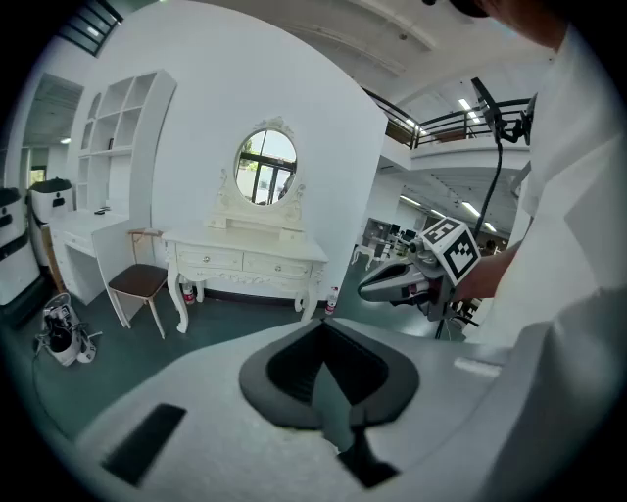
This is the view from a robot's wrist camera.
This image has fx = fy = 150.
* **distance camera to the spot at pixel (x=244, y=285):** 1.441 m
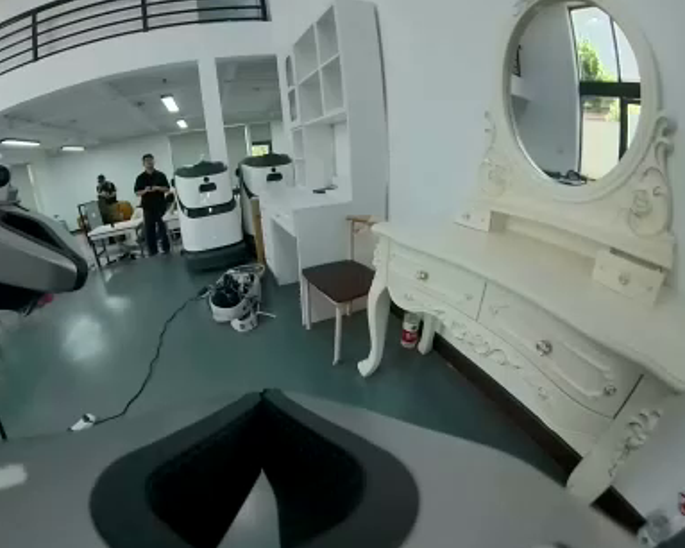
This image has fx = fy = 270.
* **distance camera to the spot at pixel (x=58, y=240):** 0.124 m
